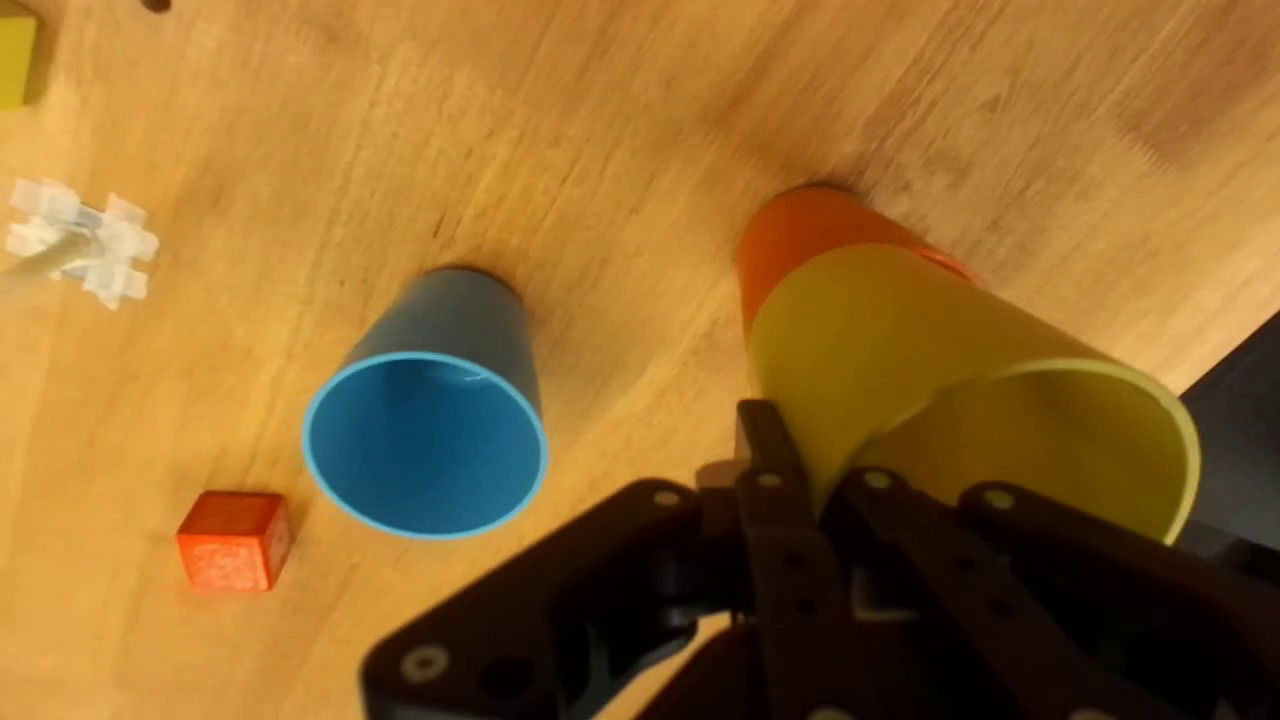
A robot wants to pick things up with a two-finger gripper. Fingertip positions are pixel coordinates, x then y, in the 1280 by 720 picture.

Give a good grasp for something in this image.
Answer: [[311, 365], [564, 430]]

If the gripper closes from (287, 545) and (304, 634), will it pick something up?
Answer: No

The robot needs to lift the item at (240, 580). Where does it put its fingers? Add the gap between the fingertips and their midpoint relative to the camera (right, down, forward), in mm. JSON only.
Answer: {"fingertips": [[266, 482], [295, 573]], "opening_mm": 61, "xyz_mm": [-174, 80, 354]}

